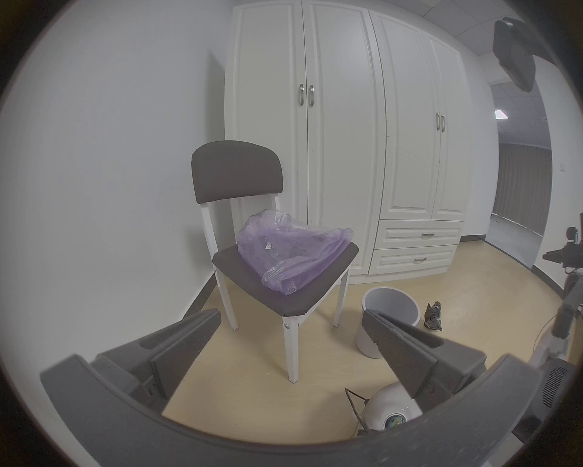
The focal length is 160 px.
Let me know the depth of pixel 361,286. 37.3 in
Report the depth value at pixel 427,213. 30.5 in
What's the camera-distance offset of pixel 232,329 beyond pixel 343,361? 6.3 in
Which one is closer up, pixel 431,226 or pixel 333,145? pixel 333,145
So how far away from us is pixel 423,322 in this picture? 23.8 in
